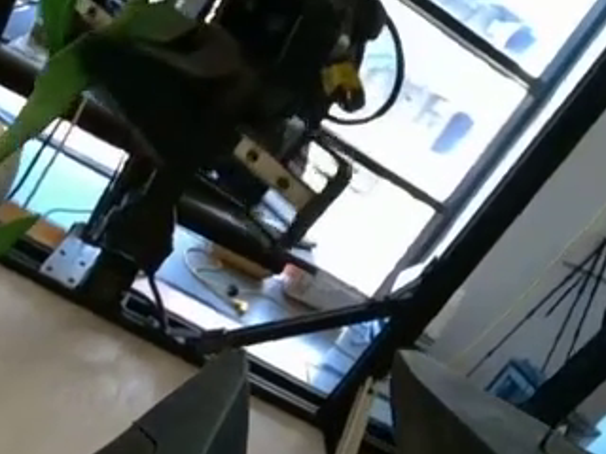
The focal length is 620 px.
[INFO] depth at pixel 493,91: 3.4 m
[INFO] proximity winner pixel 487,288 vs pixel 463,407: pixel 463,407
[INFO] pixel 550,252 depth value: 3.5 m
